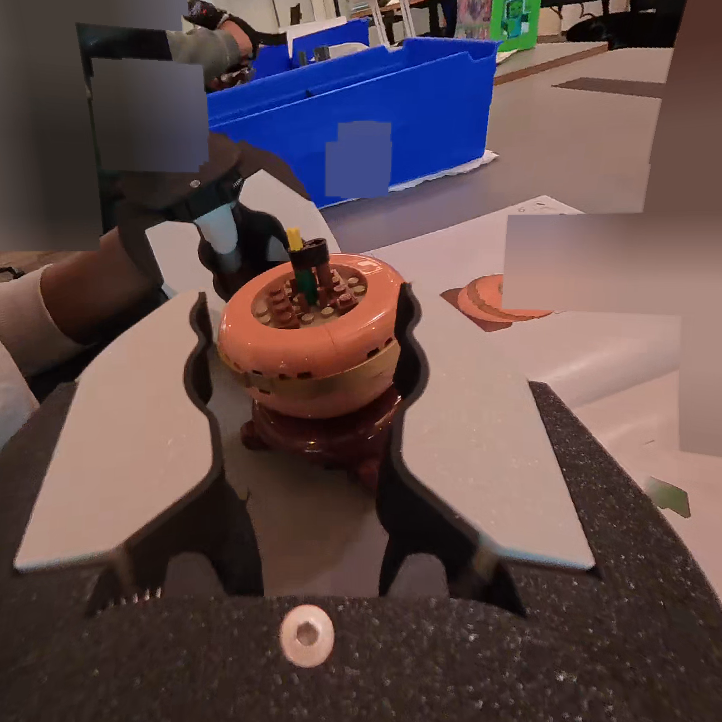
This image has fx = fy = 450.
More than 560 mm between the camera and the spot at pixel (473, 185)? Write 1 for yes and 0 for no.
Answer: 0
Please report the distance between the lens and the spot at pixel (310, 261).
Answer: 166 mm.
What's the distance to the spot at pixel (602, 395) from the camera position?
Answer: 212 mm.
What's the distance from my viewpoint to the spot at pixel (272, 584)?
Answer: 168 mm.
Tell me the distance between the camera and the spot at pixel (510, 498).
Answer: 73 mm.
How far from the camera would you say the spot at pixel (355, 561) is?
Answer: 171 mm.
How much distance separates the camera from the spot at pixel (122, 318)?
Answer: 361 mm.
